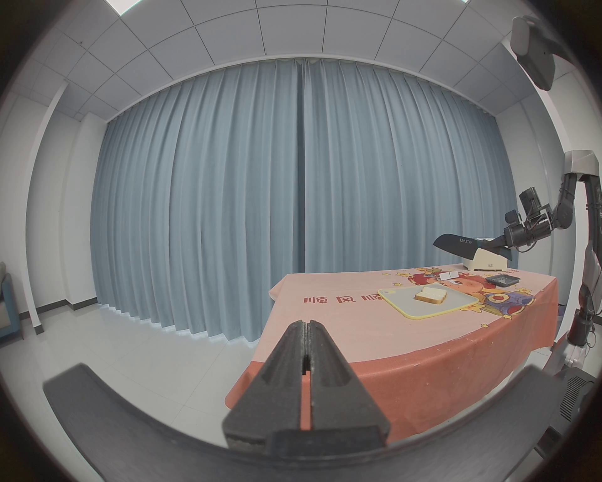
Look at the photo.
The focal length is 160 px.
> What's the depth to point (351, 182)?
123.2 cm.
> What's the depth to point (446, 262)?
121.7 cm.
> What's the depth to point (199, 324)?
125.0 cm.
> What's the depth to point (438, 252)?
120.8 cm.
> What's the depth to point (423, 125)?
117.5 cm.
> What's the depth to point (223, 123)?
118.9 cm.
